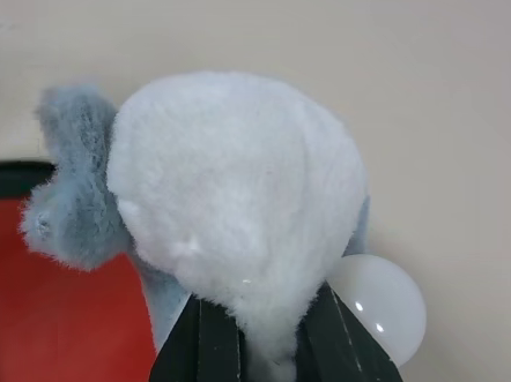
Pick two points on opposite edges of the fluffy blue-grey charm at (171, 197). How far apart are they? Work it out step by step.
Actual span ≈ 5.5 cm
Endpoints: (49, 151), (338, 261)
Apparent span = √((338 − 49)² + (261 − 151)²) = 309 px
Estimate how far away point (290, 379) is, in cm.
7.0
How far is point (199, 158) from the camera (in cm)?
7.3
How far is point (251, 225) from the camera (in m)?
0.068
